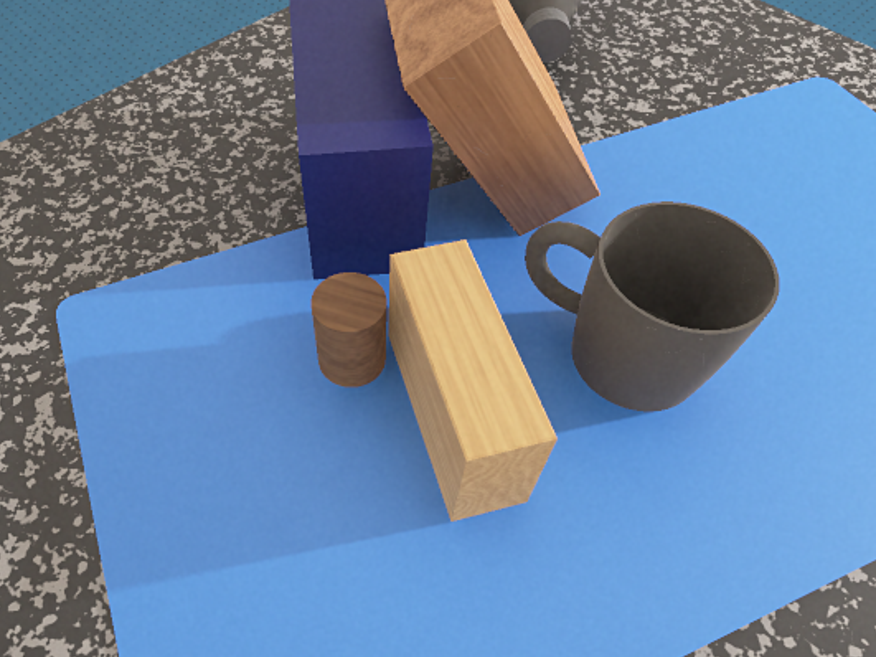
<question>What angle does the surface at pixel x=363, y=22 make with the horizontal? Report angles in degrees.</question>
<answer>0</answer>
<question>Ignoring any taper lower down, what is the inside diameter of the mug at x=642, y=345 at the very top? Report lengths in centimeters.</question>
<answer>7</answer>
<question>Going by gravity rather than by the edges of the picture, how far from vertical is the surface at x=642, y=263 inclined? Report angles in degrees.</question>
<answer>4</answer>
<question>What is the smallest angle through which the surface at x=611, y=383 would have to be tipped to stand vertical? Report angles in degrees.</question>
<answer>7</answer>
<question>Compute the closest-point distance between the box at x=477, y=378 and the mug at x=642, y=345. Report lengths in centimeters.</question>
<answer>3</answer>
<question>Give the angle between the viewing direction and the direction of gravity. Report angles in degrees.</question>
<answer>37</answer>
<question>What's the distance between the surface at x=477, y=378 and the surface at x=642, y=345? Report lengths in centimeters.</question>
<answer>7</answer>
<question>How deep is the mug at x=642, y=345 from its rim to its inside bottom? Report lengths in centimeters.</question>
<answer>7</answer>
